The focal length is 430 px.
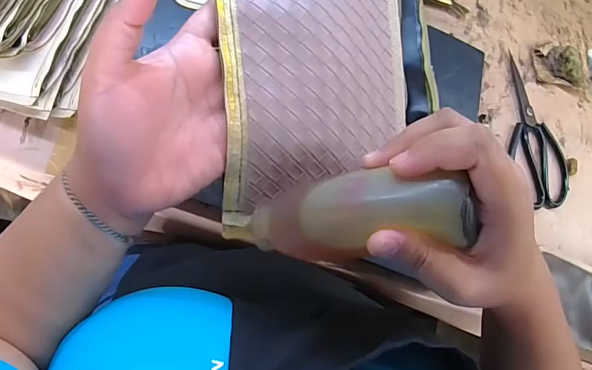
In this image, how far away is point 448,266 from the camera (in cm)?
20.2

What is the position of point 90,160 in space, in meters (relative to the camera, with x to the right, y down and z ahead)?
(-0.110, -0.014, 0.212)

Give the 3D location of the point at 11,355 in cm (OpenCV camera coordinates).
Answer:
(-17.9, 11.1, 21.3)

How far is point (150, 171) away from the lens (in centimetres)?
22.7

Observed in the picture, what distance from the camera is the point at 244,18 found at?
9.30 inches

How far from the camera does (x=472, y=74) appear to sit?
483mm

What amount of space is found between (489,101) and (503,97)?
27 millimetres

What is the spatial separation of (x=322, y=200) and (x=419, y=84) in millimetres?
292

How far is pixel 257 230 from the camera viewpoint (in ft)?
0.816

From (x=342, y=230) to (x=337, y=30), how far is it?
4.93 inches

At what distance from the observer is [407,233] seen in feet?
0.670

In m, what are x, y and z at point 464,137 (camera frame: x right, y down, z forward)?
(0.078, -0.022, 0.184)

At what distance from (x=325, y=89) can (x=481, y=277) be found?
0.459ft

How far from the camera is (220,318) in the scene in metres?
0.255

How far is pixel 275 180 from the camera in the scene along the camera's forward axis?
0.851 ft

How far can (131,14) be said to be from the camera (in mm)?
183
